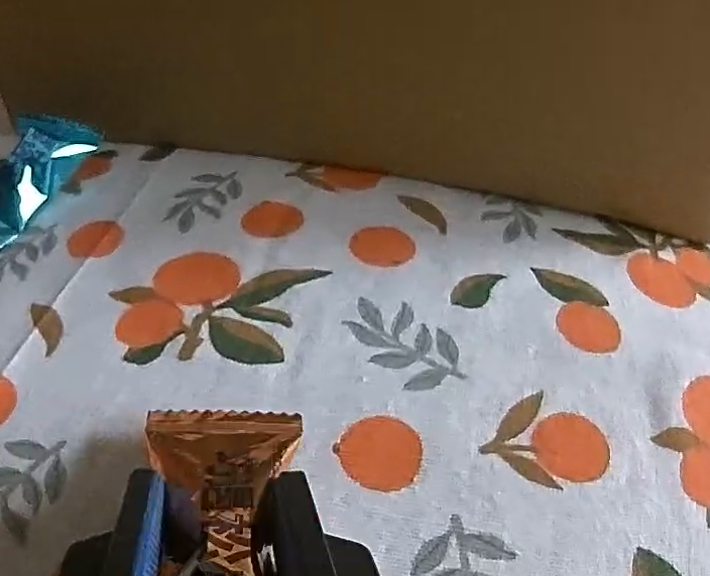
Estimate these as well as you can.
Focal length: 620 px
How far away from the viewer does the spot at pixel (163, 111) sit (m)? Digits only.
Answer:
0.227
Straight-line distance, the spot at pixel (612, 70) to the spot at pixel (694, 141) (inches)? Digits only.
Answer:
1.5
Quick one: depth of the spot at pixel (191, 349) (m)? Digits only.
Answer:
0.163
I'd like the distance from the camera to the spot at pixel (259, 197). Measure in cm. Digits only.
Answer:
21.4
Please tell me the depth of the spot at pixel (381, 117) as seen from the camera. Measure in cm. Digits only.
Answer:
20.8
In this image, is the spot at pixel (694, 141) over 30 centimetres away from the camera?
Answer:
no
